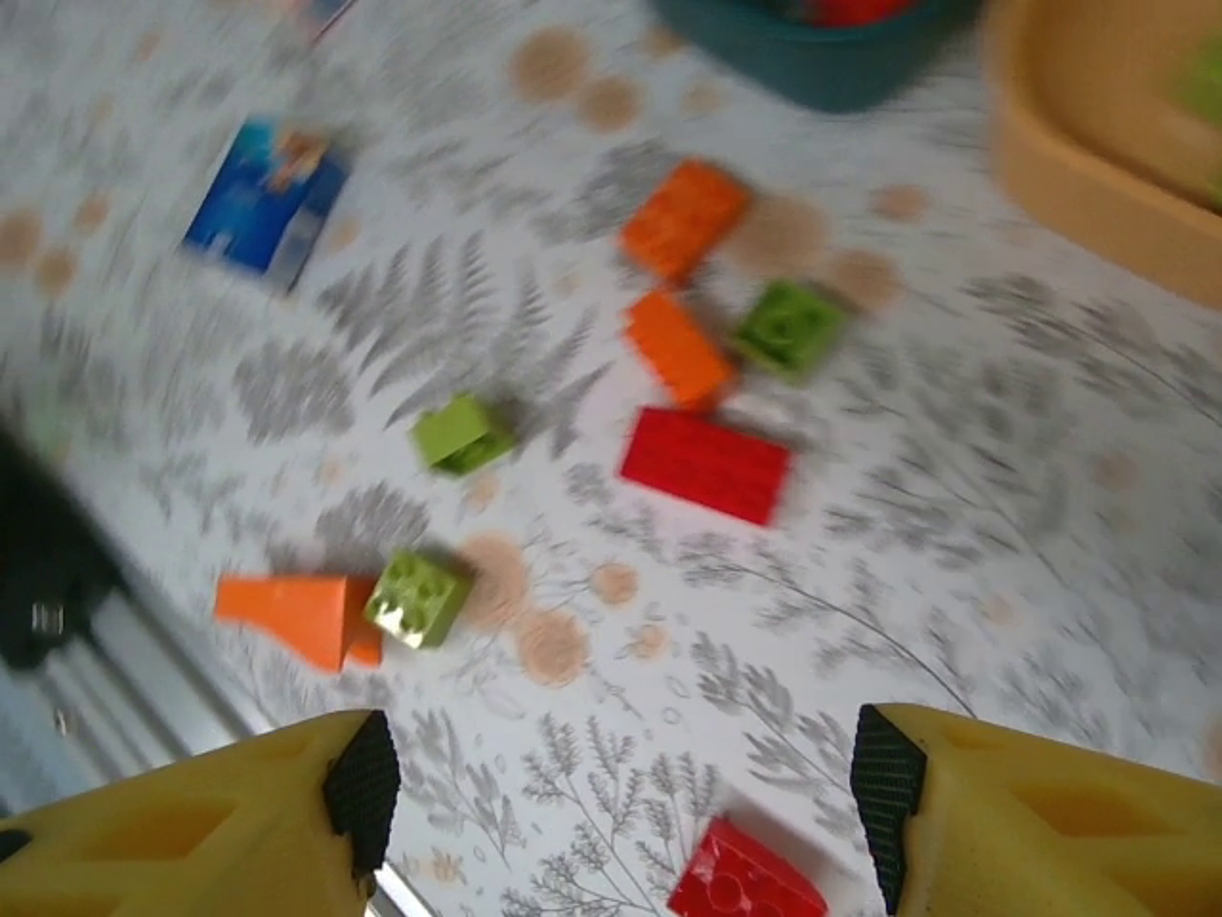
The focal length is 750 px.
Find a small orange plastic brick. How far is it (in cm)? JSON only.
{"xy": [697, 205], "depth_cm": 31.1}
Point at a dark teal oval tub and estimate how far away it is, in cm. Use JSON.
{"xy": [825, 67], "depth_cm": 28.3}
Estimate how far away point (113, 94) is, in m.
0.43
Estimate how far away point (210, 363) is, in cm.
38.0
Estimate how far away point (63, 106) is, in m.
0.44
